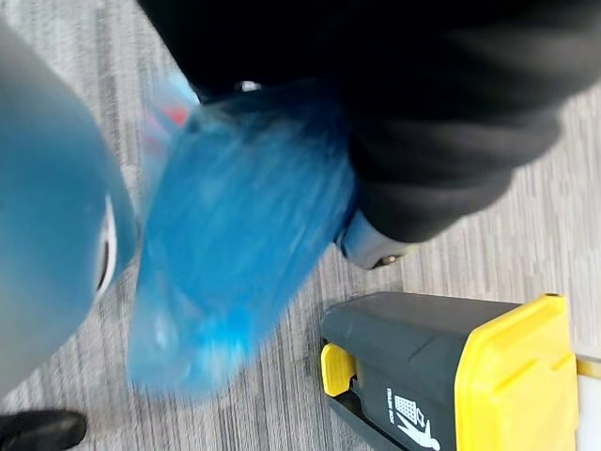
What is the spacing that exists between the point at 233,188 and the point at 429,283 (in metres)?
0.984

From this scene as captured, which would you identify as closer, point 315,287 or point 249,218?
point 249,218

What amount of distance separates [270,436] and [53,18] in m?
0.919

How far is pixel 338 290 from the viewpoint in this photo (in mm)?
759

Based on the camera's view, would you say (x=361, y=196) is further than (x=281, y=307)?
No

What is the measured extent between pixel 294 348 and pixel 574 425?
0.541m

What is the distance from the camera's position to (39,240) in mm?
102

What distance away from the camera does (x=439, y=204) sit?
0.063 meters

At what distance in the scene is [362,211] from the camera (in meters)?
0.080

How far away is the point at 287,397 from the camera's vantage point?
0.673 meters

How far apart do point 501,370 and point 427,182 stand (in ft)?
1.305

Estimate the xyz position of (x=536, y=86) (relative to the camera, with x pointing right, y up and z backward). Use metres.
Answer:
(0.035, 0.023, -0.044)

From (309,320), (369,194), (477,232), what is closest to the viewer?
(369,194)

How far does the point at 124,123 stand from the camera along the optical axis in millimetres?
519

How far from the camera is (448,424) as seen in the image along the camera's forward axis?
14.93 inches

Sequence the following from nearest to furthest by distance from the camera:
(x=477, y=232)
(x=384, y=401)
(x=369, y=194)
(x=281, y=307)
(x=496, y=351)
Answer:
1. (x=369, y=194)
2. (x=281, y=307)
3. (x=496, y=351)
4. (x=384, y=401)
5. (x=477, y=232)

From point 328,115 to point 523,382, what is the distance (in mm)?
463

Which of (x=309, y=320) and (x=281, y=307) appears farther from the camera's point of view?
(x=309, y=320)

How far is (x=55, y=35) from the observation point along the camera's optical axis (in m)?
0.471

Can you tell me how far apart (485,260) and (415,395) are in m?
0.891

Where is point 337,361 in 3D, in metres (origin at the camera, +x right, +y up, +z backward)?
(0.065, -0.304, -0.676)

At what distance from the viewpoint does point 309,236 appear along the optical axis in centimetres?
8.8

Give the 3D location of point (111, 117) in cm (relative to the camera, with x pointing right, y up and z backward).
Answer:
(-35.8, 20.8, -50.8)
